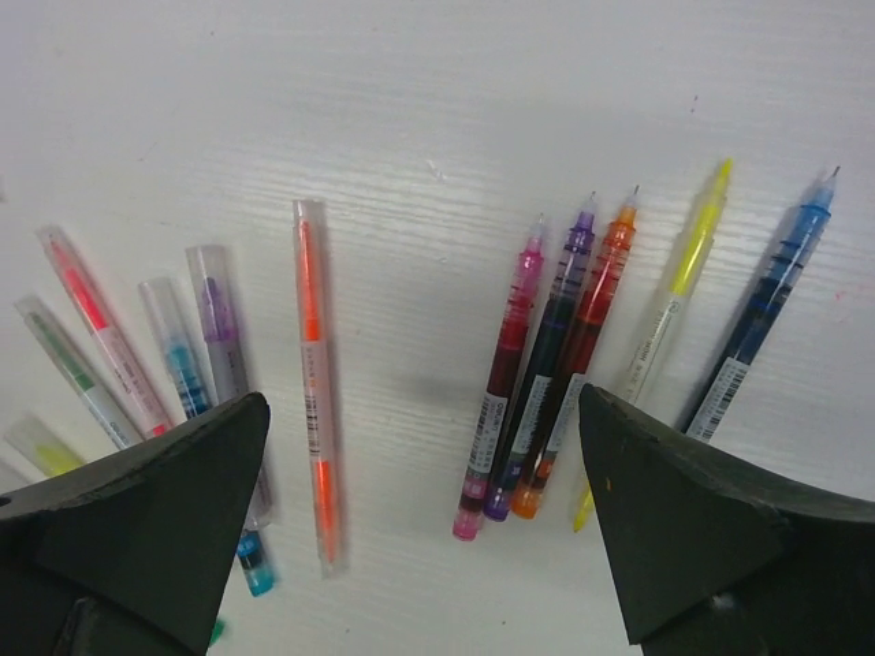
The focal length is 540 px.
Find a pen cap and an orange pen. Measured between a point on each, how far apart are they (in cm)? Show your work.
Pen cap: pixel (208, 260), depth ≈ 21.8 cm
Orange pen: pixel (308, 212), depth ≈ 20.9 cm
Gap across the image ≈ 4.6 cm
Depth gap = 21.8 − 20.9 = 0.9 cm
Straight-line distance = √(gap across the image² + depth gap²) = √(4.6² + 0.9²) = 4.7 cm
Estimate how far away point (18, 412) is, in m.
0.252
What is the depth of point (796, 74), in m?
0.168
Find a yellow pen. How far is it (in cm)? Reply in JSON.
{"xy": [32, 438], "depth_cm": 25.3}
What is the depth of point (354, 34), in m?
0.196
